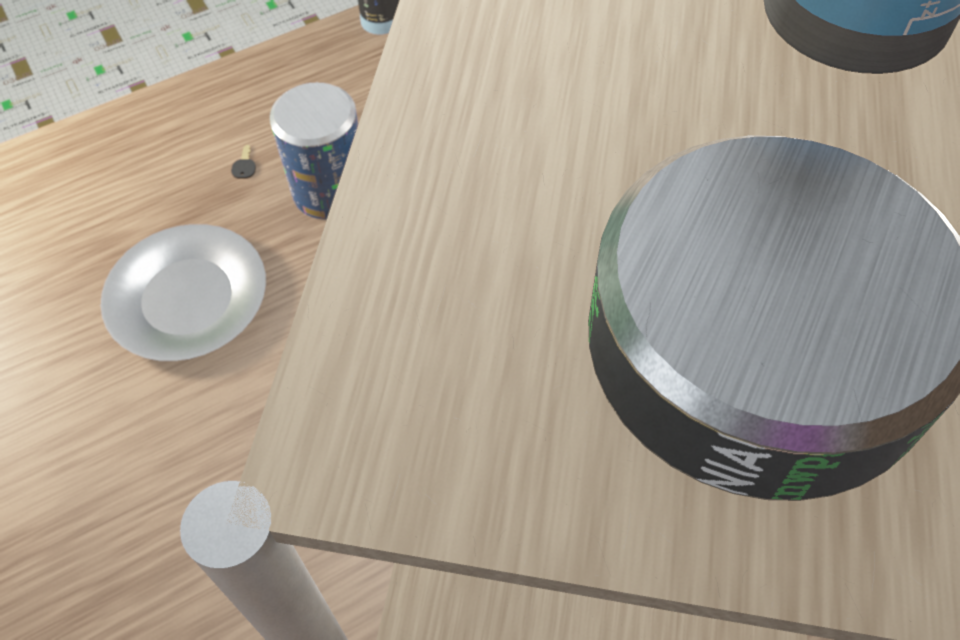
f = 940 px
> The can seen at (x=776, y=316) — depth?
20.1 cm
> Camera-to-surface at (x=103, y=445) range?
76.9 cm
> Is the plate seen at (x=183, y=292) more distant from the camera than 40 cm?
yes
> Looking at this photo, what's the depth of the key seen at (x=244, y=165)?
92.0 cm
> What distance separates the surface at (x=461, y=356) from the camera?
23.8 cm
